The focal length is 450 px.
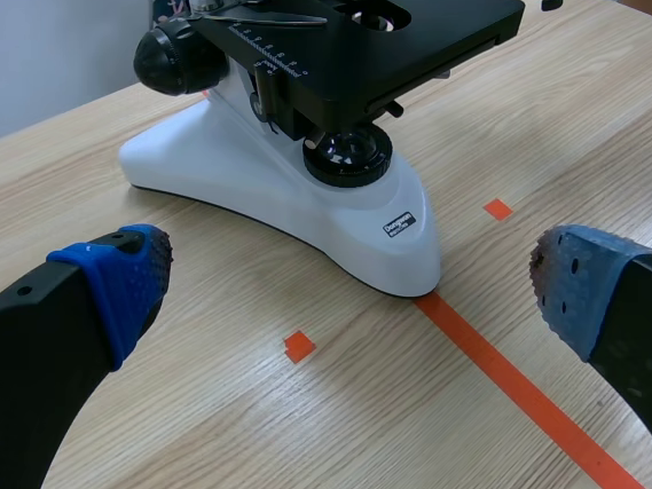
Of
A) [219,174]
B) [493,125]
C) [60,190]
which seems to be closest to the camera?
[219,174]

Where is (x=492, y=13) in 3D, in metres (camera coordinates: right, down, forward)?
(0.088, -0.122, 0.239)

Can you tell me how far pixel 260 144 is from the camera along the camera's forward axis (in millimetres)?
348

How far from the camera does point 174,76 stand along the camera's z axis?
1.004 feet

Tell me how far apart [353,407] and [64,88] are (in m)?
1.258

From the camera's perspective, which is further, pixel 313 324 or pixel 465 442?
pixel 313 324

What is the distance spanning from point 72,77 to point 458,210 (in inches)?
47.82

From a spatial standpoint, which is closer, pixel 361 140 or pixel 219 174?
pixel 361 140

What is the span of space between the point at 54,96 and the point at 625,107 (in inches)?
49.30

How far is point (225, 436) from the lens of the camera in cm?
28.5

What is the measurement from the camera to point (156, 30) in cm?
29.9

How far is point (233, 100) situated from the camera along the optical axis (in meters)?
0.344

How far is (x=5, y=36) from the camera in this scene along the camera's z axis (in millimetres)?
1003

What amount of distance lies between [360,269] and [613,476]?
0.653 ft

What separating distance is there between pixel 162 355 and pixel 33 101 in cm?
108.0

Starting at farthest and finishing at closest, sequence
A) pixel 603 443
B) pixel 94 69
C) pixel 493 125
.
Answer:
1. pixel 94 69
2. pixel 493 125
3. pixel 603 443

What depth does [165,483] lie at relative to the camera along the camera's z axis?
268 mm

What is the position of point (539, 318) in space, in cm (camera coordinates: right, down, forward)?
(15.7, 5.5, 33.4)

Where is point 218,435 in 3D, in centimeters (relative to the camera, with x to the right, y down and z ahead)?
(-6.9, 12.3, 28.5)

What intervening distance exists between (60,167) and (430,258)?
367 millimetres

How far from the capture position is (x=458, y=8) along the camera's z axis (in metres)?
0.243

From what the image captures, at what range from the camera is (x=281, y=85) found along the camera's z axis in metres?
0.225

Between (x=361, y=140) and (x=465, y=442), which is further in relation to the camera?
(x=361, y=140)
